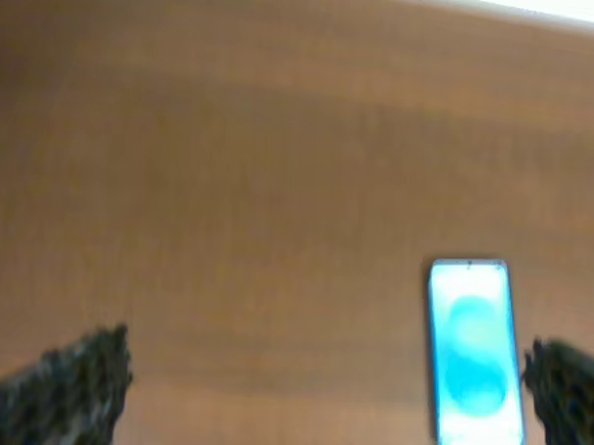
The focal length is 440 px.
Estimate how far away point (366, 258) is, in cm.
39.1
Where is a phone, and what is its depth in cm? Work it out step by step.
Position in the image: (475, 355)
Endpoints: (432, 355), (515, 349)
Size in pixels = √((515 - 432)² + (355 - 349)²) = 83 px
Real size ≈ 7.5 cm
Depth = focal length × real size / size in pixels = 440 × 7.5 / 83 = 39.8 cm
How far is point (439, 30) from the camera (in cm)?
46.9
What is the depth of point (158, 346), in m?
0.349
